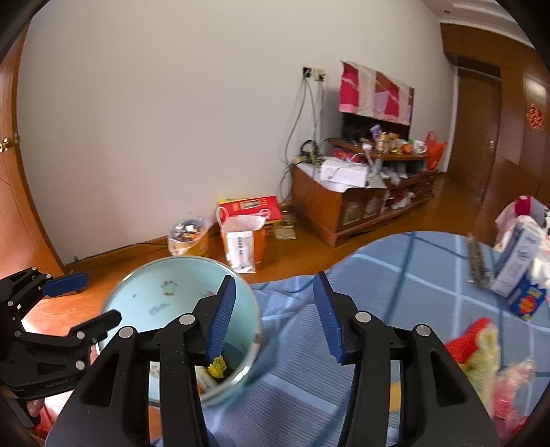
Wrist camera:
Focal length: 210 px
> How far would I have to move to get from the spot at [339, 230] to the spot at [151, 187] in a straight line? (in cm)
roughly 112.9 centimeters
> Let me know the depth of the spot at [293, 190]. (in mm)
roughly 1477 millimeters
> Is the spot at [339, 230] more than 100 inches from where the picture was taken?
no
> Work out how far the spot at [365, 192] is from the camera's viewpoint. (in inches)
roughly 46.1 inches
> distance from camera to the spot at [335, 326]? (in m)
roughly 0.077 meters
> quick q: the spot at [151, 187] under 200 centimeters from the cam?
yes
